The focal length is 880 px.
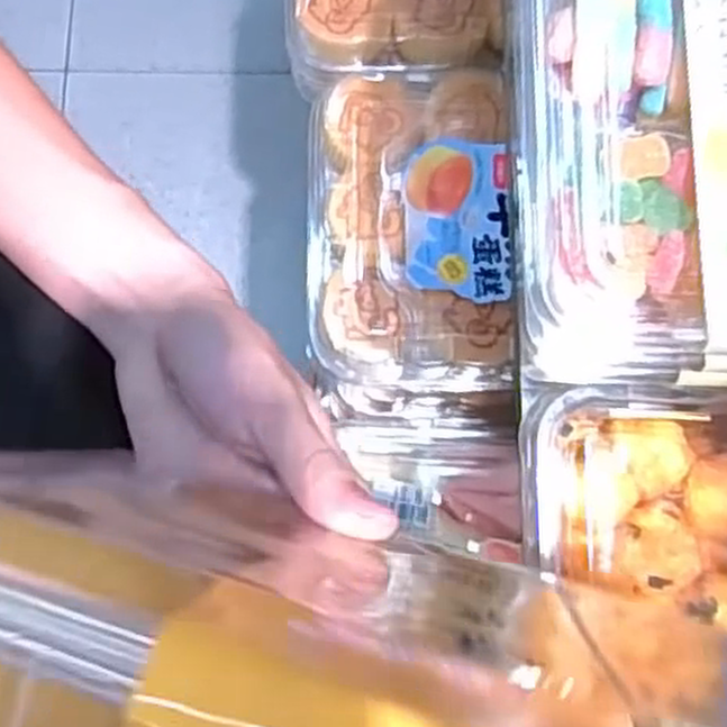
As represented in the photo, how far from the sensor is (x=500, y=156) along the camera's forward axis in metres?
0.586

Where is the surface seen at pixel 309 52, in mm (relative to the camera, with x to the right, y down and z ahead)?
(-39, -229, 618)

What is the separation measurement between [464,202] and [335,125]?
0.106 metres

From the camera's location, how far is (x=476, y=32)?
2.001 feet

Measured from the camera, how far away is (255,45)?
4.368ft

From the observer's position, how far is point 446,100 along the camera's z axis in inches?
23.39

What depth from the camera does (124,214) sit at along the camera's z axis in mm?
317

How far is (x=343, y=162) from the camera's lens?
601 mm

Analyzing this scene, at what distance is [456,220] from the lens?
1.920ft

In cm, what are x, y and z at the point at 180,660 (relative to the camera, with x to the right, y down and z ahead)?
(-2.1, 3.3, 10.7)

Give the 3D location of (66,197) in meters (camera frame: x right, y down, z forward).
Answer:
(-0.111, -0.063, 0.318)

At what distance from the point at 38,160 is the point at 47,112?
0.026 metres

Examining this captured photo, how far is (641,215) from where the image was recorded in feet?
0.999

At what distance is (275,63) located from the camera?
1318 millimetres
